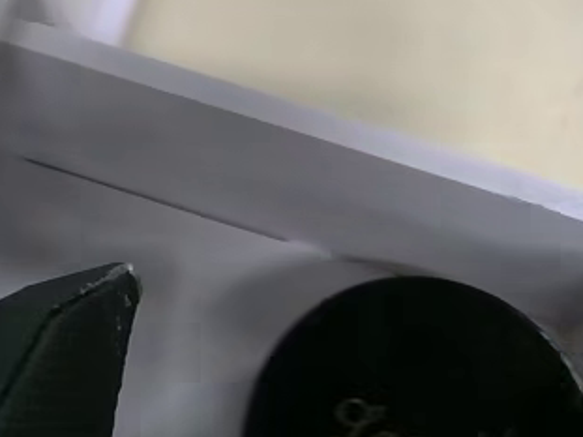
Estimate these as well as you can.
- farther item, point (375,218) vs point (287,413): point (375,218)
- point (105,368) range from camera: 0.084 metres
- point (289,72) range from camera: 0.193 metres
- point (525,195) depth value: 0.111 metres
- sensor-to-point (462,180) distance: 0.111 metres
- point (338,197) depth (from camera): 0.124 metres
